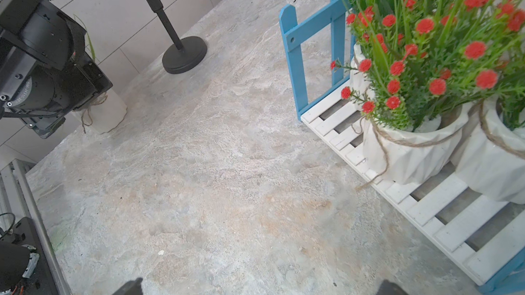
Fingertips to the white pot at pixel 515,179, what's the distance?
Answer: 262 mm
